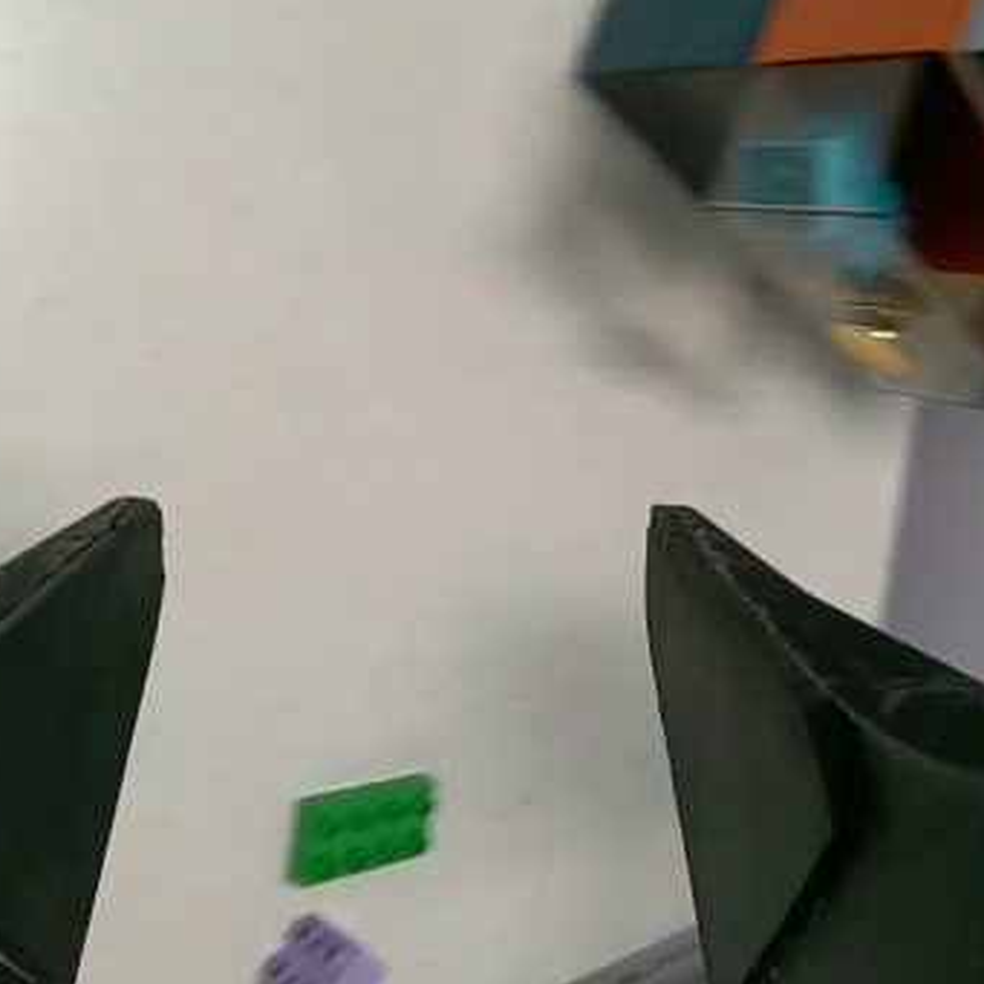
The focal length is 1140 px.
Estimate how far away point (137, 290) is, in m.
0.35
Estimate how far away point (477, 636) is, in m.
0.47
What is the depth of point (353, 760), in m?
0.44
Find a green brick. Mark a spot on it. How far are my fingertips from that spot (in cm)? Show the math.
Where the fingertips would meet: pixel (399, 528), depth ≈ 14.9 cm
Green brick: pixel (356, 829), depth ≈ 43.2 cm
Forward = object depth − fingertip depth = 43.2 − 14.9 = 28.3 cm
Right of the fingertips ≈ -2.7 cm
Down from the fingertips ≈ 14.7 cm
Total distance = √(forward² + right² + down²) = √(28.3² + (-2.7)² + 14.7²) = 32.0 cm
